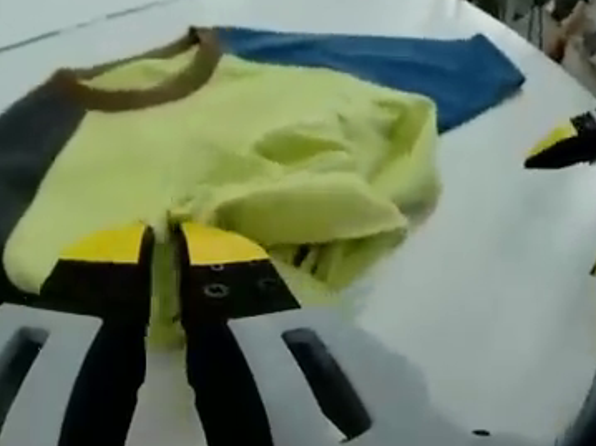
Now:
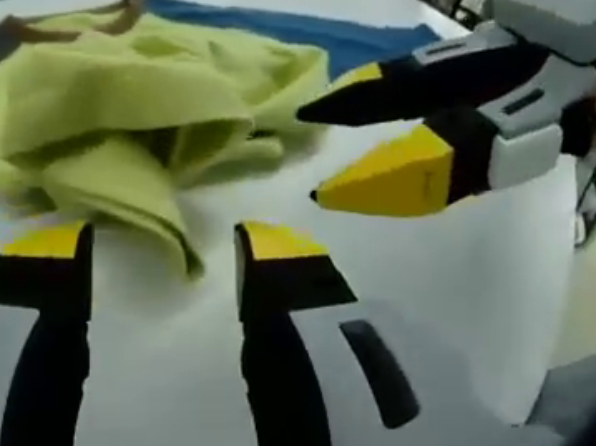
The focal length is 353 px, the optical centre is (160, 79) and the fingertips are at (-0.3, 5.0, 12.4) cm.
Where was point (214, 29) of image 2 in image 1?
[303, 69]
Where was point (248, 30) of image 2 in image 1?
[340, 71]
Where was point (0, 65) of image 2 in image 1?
[69, 149]
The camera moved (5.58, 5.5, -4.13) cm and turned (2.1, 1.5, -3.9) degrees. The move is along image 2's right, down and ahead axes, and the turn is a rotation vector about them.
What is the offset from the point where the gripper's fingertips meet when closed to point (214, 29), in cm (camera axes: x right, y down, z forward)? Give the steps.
In image 1: (303, 69)
Lens distortion: too large to triangulate
Depth by eye ≈ 28.5 cm
Right of the camera ≈ 4.5 cm
Down from the camera ≈ -4.2 cm
Offset = (right, down, depth) − fingertips = (4.5, -4.2, 28.5) − (-0.3, 5.0, 12.4) = (4.8, -9.2, 16.1) cm
Would the fingertips close on that exact spot? no
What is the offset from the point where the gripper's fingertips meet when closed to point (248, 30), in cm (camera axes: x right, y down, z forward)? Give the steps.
In image 1: (340, 71)
Lens distortion: too large to triangulate
Depth by eye ≈ 30.7 cm
Right of the camera ≈ 7.8 cm
Down from the camera ≈ -4.4 cm
Offset = (right, down, depth) − fingertips = (7.8, -4.4, 30.7) − (-0.3, 5.0, 12.4) = (8.1, -9.4, 18.3) cm
Would the fingertips close on that exact spot? no
